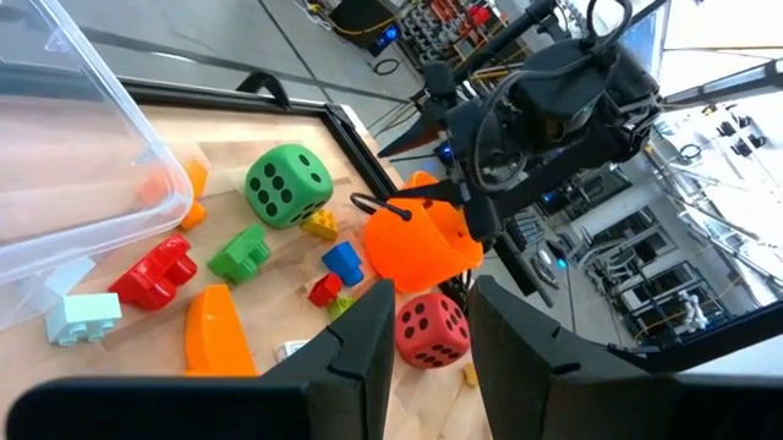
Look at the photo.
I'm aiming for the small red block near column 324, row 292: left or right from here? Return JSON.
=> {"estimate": "left"}
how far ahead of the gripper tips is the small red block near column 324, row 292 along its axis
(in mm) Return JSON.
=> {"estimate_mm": 321}
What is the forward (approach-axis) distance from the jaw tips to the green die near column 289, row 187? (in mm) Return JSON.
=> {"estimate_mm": 358}
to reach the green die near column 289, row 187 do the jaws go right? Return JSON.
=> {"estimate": false}
